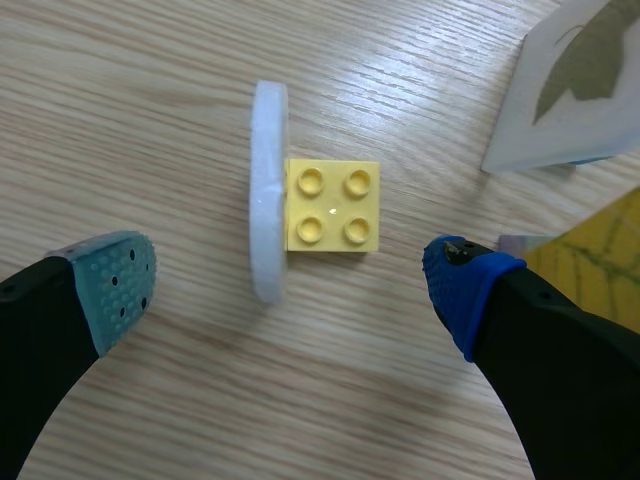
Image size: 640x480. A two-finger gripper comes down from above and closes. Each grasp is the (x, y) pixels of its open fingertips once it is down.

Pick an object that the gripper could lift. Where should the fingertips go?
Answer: [[231, 191], [323, 188]]

